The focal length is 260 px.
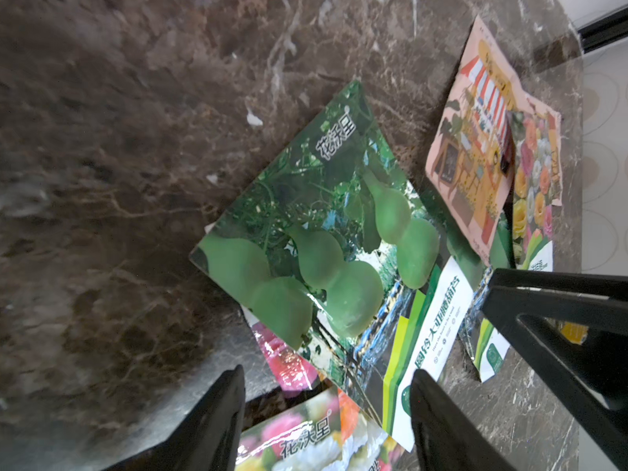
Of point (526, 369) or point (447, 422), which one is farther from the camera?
point (526, 369)

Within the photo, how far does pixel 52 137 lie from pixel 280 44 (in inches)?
3.72

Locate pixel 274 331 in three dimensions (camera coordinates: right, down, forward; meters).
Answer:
(-0.017, 0.038, 0.113)

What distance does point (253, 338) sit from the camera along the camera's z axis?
12.0cm

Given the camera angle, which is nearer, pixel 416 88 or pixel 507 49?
pixel 416 88

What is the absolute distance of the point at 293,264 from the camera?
0.122m

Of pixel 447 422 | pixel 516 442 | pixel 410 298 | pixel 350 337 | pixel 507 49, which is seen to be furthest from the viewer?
pixel 516 442

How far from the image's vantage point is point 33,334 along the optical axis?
0.270 feet

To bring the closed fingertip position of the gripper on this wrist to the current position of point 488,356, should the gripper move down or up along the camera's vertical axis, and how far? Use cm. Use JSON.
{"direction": "down", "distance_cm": 4.8}

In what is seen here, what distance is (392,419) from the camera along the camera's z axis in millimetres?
157

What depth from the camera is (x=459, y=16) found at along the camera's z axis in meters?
0.207

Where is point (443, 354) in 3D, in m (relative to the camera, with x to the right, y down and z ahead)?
(0.094, 0.080, 0.187)

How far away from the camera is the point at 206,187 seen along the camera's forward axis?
108 mm

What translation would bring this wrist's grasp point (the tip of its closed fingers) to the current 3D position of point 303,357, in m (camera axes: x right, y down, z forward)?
(-0.008, 0.002, 0.026)

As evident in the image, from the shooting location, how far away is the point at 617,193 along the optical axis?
41.7cm

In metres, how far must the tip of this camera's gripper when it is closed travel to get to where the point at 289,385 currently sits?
0.040

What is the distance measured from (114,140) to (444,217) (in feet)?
0.655

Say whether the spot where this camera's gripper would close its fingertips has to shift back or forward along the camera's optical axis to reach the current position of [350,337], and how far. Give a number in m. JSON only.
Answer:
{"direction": "forward", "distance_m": 0.047}

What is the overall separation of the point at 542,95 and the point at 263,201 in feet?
1.256

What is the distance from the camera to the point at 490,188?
223 mm

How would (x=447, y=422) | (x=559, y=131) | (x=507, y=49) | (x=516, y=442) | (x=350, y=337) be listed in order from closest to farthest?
1. (x=447, y=422)
2. (x=350, y=337)
3. (x=507, y=49)
4. (x=516, y=442)
5. (x=559, y=131)

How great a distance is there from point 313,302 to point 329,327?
1.6 centimetres

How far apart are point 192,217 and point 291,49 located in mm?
89

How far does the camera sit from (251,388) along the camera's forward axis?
11.9 cm

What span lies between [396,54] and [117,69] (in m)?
0.152

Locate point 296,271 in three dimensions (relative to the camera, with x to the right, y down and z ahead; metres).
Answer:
(-0.008, 0.016, 0.124)

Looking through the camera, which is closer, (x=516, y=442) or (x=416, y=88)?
(x=416, y=88)
